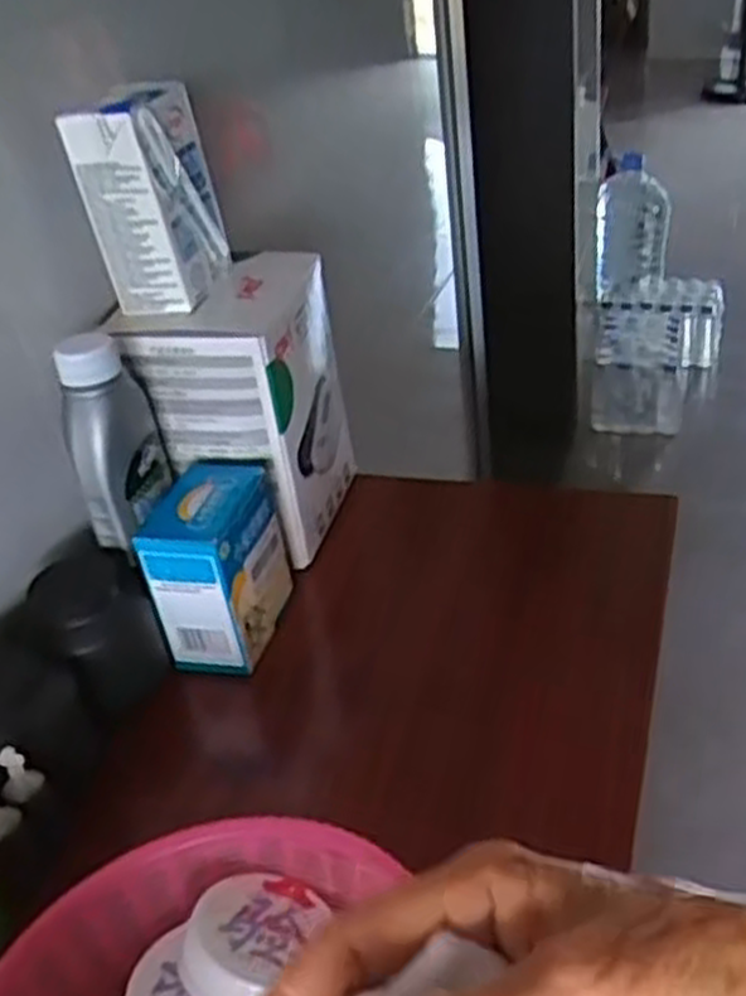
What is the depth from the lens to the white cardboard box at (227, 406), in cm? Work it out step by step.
Edge pixels: (209, 290), (315, 553)
Physical span parallel to the image plane ≈ 17.4 cm
Apparent span = √((315 - 209)² + (553 - 290)²) = 284 px
Focal length ≈ 990 px
Depth = focal length · physical span / apparent span = 990 · 17.4 / 284 = 60.7 cm
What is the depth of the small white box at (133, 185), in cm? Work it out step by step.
Edge pixels: (115, 94), (191, 312)
Physical span parallel to the image plane ≈ 12.3 cm
Apparent span = √((191 - 115)² + (312 - 94)²) = 231 px
Depth = focal length · physical span / apparent span = 990 · 12.3 / 231 = 52.7 cm
